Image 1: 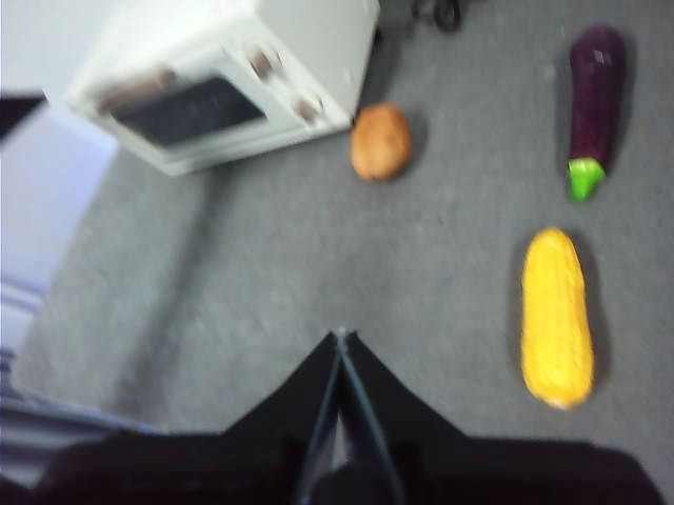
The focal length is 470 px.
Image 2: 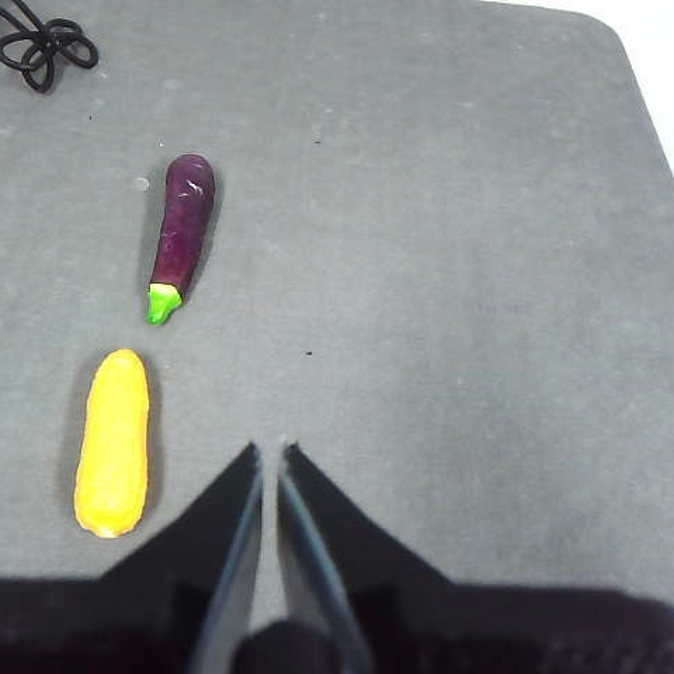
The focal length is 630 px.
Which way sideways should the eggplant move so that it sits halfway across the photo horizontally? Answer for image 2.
right
